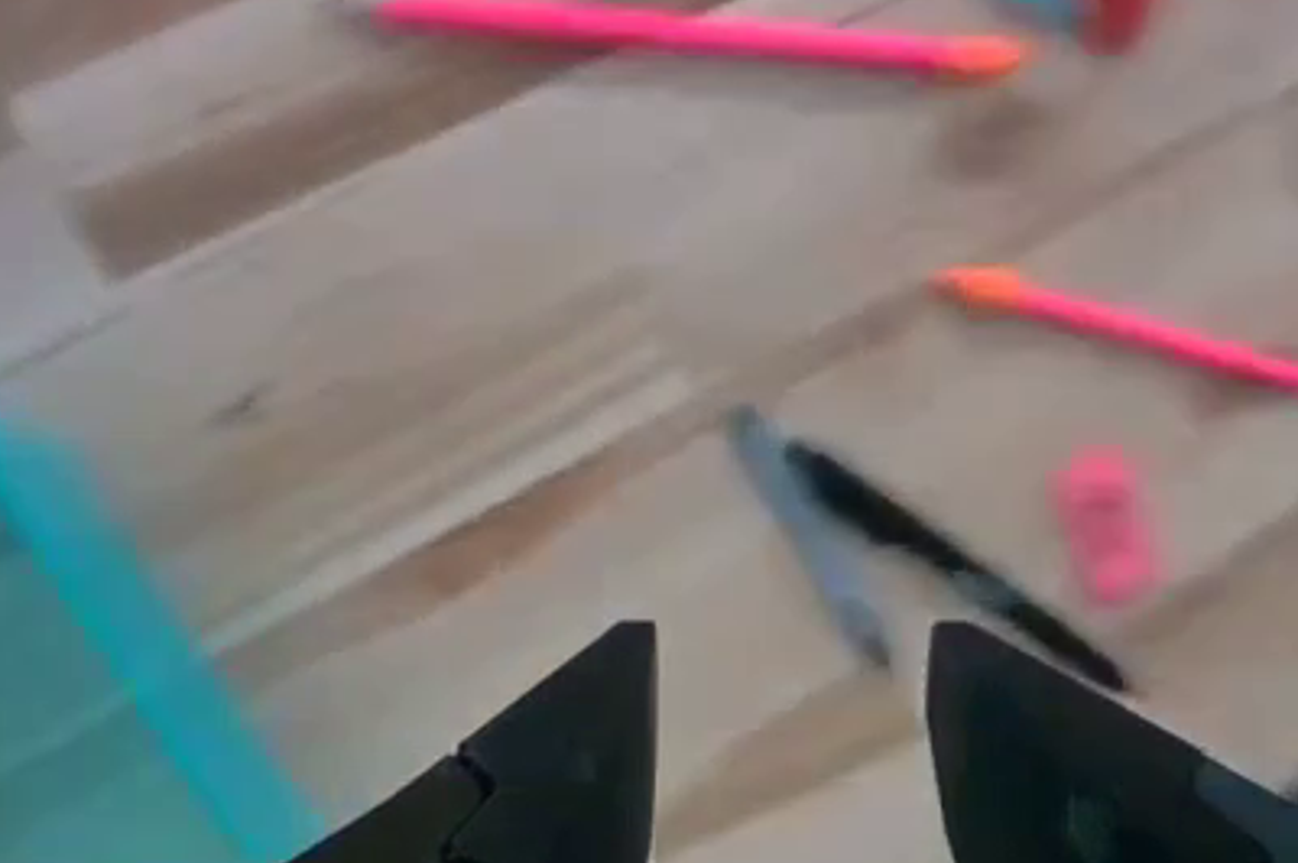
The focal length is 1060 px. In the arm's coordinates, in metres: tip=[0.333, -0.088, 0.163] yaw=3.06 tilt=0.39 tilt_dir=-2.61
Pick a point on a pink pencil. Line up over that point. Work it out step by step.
Pink pencil: at (537, 17)
Going straight down, the gripper lands at: (543, 482)
Gap right in the picture ~ 0.001 m
Gap up in the picture ~ 0.115 m
Picture right, in the arm's axes = (cos(yaw), sin(yaw)) = (cos(3.06), sin(3.06)) = (-0.997, 0.082)
Picture up, in the arm's axes = (-sin(yaw), cos(yaw)) = (-0.082, -0.997)
Move = gap right * picture right + gap up * picture up = 0.001 * (-0.997, 0.082) + 0.115 * (-0.082, -0.997) = (-0.010, -0.115) m
Goal = tip + move = (0.333, -0.088) + (-0.010, -0.115) = (0.323, -0.203) m
Distance to move = sqrt((-0.010)**2 + (-0.115)**2) = 0.115 m
Lined up to begin with (within 0.02 m)? 0.115 >= 0.02, so no
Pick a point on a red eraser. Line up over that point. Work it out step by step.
Red eraser: at (1091, 485)
Going straight down, the gripper lands at: (543, 482)
Gap right in the picture ~ 0.169 m
Gap up in the picture ~ -0.008 m
Picture right, in the arm's axes = (cos(yaw), sin(yaw)) = (cos(3.06), sin(3.06)) = (-0.997, 0.082)
Picture up, in the arm's axes = (-sin(yaw), cos(yaw)) = (-0.082, -0.997)
Move = gap right * picture right + gap up * picture up = 0.169 * (-0.997, 0.082) + (-0.008) * (-0.082, -0.997) = (-0.168, 0.022) m
Goal = tip + move = (0.333, -0.088) + (-0.168, 0.022) = (0.165, -0.066) m
Distance to move = sqrt((-0.168)**2 + 0.022**2) = 0.169 m
Lined up to begin with (within 0.02 m)? 0.169 >= 0.02, so no
